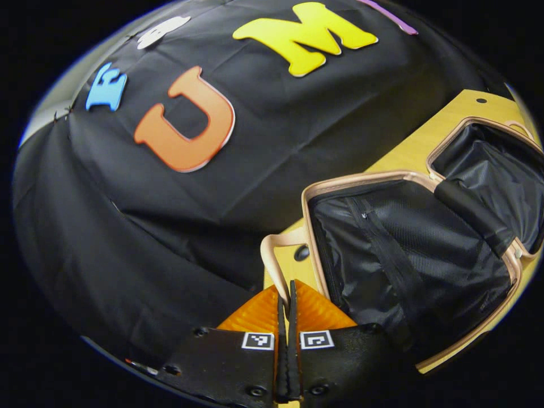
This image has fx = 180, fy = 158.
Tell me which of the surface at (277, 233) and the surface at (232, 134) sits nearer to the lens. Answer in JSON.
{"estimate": "surface at (232, 134)"}
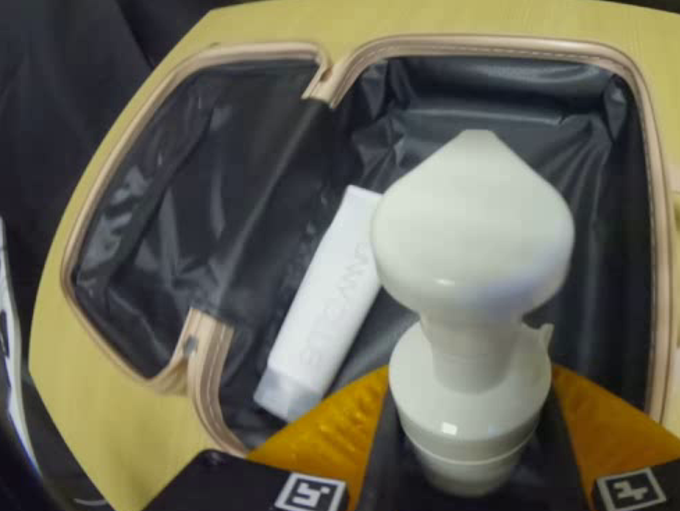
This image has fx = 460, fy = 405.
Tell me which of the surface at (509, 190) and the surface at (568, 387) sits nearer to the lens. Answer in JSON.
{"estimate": "surface at (509, 190)"}
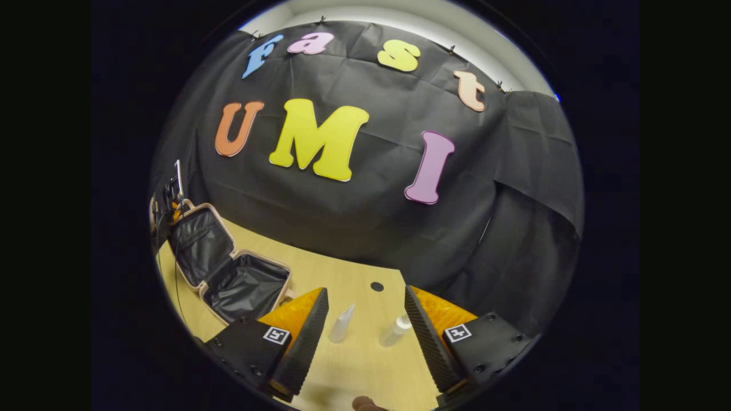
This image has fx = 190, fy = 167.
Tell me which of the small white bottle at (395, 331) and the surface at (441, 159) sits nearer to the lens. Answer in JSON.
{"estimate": "small white bottle at (395, 331)"}
